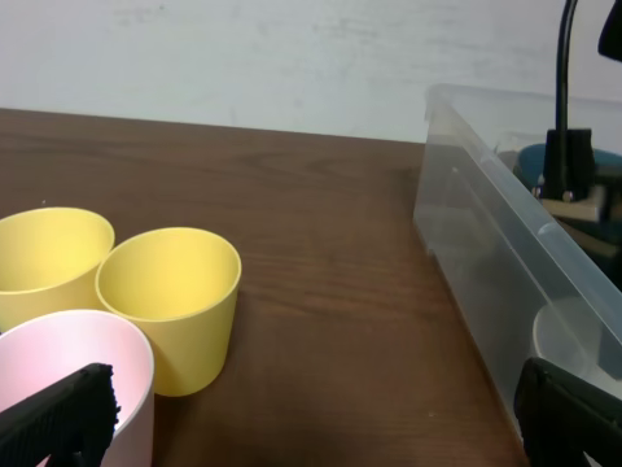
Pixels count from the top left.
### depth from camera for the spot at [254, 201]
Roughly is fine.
Around 45 centimeters

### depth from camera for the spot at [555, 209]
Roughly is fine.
Around 25 centimeters

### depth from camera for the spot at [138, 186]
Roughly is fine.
Around 45 centimeters

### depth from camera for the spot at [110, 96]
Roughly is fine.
Around 57 centimeters

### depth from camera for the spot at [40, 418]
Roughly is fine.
Around 7 centimeters

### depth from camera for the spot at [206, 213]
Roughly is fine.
Around 43 centimeters

